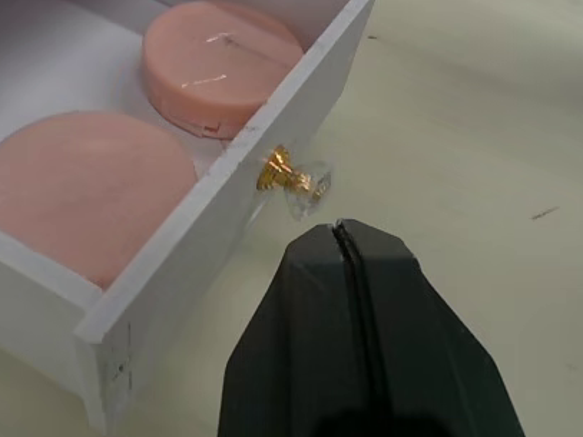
* **nearer the camera, the surface at [121, 175] or the surface at [310, 295]:** the surface at [310, 295]
* **the gold knob at [281, 171] distance to camera:** 0.157 meters
* **the surface at [2, 222] / the gold knob at [281, 171] distance:** 0.071 meters
* **depth at the surface at [35, 78]:** 0.177 meters
* **depth of the surface at [499, 76]:** 0.346 meters
* **depth of the surface at [2, 222]:** 0.130 meters
* **range to the surface at [153, 128]:** 0.157 meters
